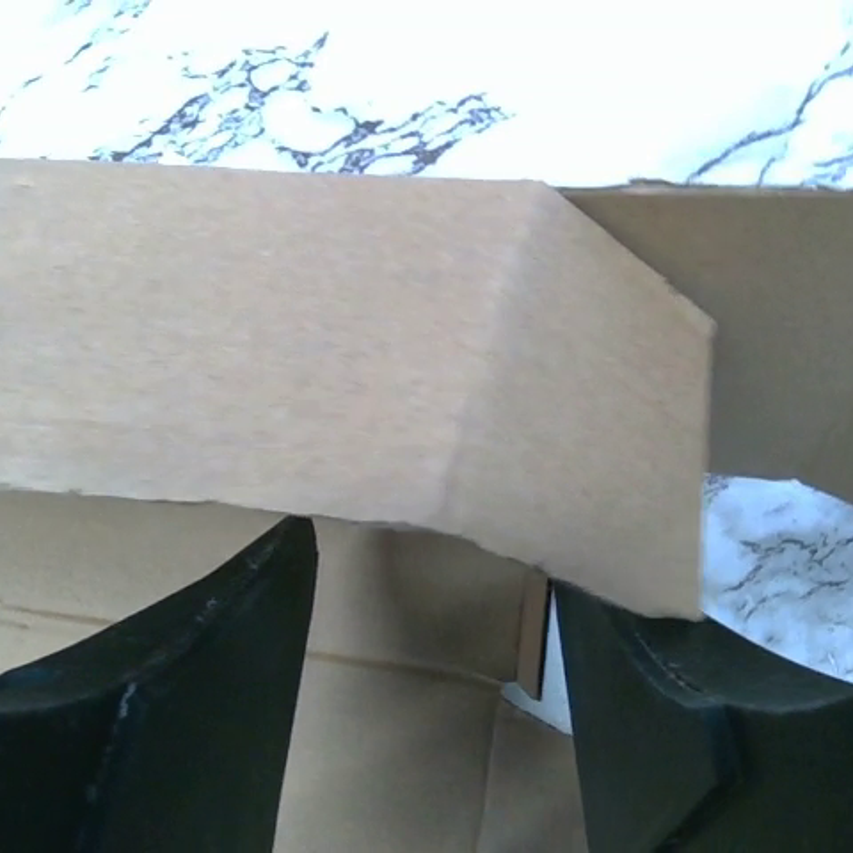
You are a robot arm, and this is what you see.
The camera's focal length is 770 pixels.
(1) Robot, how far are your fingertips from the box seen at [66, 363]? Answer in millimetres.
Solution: The box seen at [66, 363] sits 79 millimetres from the gripper's fingertips.
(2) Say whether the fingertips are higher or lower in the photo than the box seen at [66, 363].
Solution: In the photo, the fingertips appear lower than the box seen at [66, 363].
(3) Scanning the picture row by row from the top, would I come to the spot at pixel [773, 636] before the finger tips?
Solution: No.
